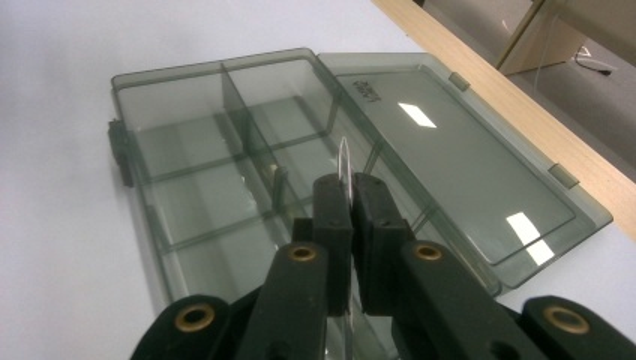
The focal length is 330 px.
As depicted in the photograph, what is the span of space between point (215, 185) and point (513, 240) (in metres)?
0.194

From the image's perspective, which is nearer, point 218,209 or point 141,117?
point 218,209

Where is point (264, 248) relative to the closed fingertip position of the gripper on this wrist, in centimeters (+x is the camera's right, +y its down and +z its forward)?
(-3.8, 3.2, 7.0)

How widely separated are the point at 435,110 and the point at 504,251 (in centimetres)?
12.6

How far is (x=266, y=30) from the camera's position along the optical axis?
1.027 feet

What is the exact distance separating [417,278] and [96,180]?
0.657 ft

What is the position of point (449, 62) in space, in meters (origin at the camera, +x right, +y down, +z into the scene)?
(0.148, -0.133, 0.367)

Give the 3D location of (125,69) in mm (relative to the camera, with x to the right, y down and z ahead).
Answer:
(-149, -86, 251)

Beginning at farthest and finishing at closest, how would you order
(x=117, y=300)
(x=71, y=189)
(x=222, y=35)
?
(x=222, y=35) > (x=71, y=189) > (x=117, y=300)

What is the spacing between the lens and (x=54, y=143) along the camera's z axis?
20.3 centimetres

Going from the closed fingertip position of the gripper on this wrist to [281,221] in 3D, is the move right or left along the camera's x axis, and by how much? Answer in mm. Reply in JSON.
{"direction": "left", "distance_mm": 30}

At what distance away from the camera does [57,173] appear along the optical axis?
19.1 centimetres

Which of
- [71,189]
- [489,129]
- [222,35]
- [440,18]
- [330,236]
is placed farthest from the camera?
[440,18]

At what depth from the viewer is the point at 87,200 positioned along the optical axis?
18.5 centimetres

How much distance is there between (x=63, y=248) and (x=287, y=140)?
0.143 m

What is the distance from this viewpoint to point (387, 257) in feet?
0.249

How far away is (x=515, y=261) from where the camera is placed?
20.2cm

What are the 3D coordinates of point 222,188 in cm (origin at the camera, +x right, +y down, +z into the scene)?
(-5.9, 0.5, 20.1)

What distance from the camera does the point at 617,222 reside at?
0.845ft

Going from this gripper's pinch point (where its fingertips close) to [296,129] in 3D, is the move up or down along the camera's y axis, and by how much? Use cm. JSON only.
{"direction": "up", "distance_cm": 4.3}

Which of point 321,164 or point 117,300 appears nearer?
point 117,300

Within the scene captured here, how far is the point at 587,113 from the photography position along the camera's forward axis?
55.81 inches

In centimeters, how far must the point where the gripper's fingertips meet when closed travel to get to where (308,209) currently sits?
9.1

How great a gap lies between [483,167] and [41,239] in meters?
0.281

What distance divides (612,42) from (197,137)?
4.858 feet

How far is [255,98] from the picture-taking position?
9.63 inches
